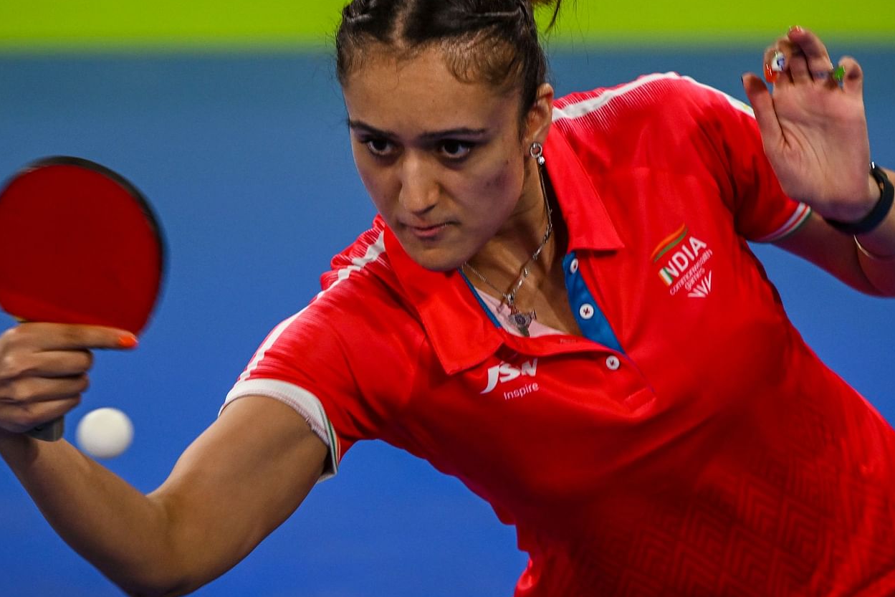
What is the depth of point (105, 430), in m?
6.671
